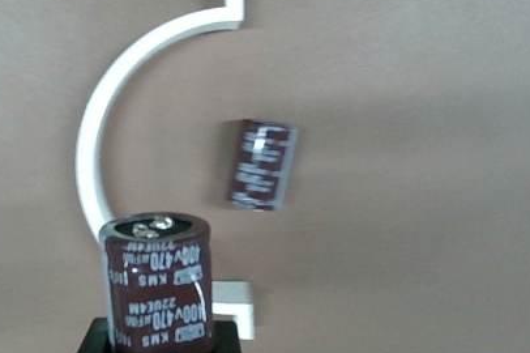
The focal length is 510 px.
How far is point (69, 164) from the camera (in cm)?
29.1
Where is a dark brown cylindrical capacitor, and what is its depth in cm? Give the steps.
Location: (157, 252)
Edge pixels: (111, 336), (211, 333)
Span in pixels = sqrt((211 - 111)**2 + (336 - 333)**2) = 100 px
Actual span ~ 2.7 cm
Depth = focal length * actual span / span in pixels = 510 * 2.7 / 100 = 13.8 cm
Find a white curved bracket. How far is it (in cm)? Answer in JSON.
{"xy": [218, 18], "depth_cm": 25.6}
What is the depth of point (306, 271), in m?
0.31
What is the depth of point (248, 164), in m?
0.27
